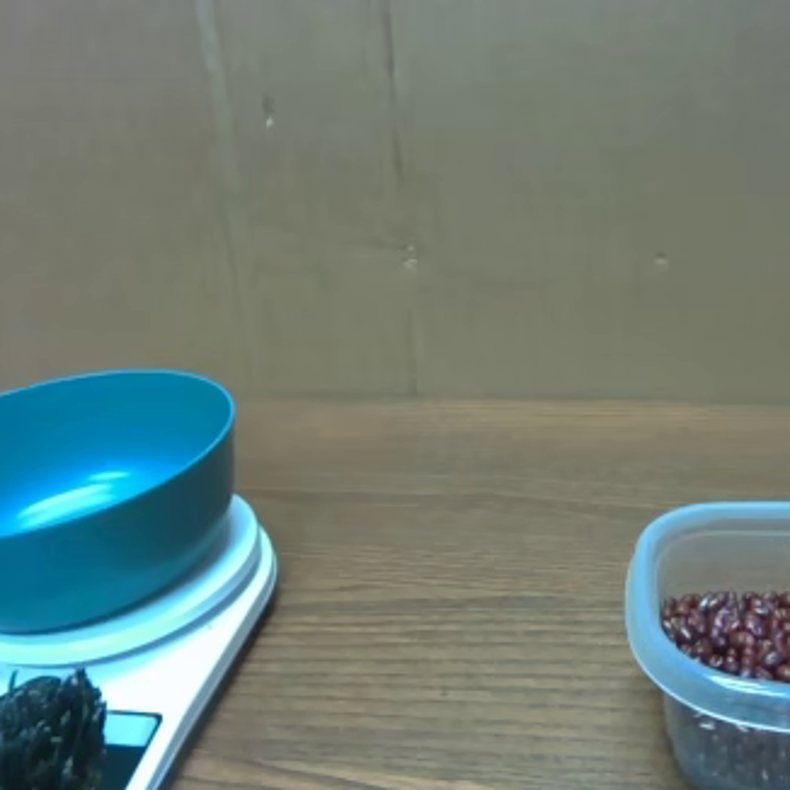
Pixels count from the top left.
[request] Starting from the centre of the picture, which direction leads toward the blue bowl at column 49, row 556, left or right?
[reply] left
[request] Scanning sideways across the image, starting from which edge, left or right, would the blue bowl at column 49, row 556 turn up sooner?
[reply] left
